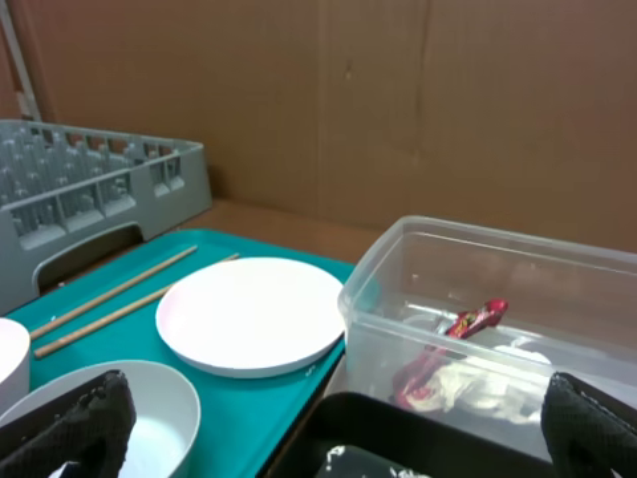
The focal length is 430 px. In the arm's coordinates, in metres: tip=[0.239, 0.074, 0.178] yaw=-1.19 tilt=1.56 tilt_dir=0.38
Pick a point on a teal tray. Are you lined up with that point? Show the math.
Teal tray: pixel (250, 406)
Going straight down, the gripper lands: below the image
Error right in the image ~ -0.059 m
Error up in the image ~ 0.172 m
Image right, in the arm's axes = (cos(yaw), sin(yaw)) = (cos(-1.19), sin(-1.19)) = (0.372, -0.928)
Image up, in the arm's axes = (-sin(yaw), cos(yaw)) = (0.928, 0.372)
Move = error right * image right + error up * image up = -0.059 * (0.372, -0.928) + 0.172 * (0.928, 0.372) = (0.138, 0.119) m
New position = tip + move = (0.239, 0.074) + (0.138, 0.119) = (0.377, 0.193) m
Length of the move = sqrt(0.138**2 + 0.119**2) = 0.182 m
Lined up (within 0.02 m)? 0.182 >= 0.02, so no
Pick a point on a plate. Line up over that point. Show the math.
Plate: pixel (250, 319)
Going straight down, the gripper lands: below the image
Error right in the image ~ -0.079 m
Error up in the image ~ 0.276 m
Image right, in the arm's axes = (cos(yaw), sin(yaw)) = (cos(-1.19), sin(-1.19)) = (0.372, -0.928)
Image up, in the arm's axes = (-sin(yaw), cos(yaw)) = (0.928, 0.372)
Move = error right * image right + error up * image up = -0.079 * (0.372, -0.928) + 0.276 * (0.928, 0.372) = (0.227, 0.176) m
New position = tip + move = (0.239, 0.074) + (0.227, 0.176) = (0.466, 0.250) m
Length of the move = sqrt(0.227**2 + 0.176**2) = 0.287 m
Already lined up (within 0.02 m)? 0.287 >= 0.02, so no
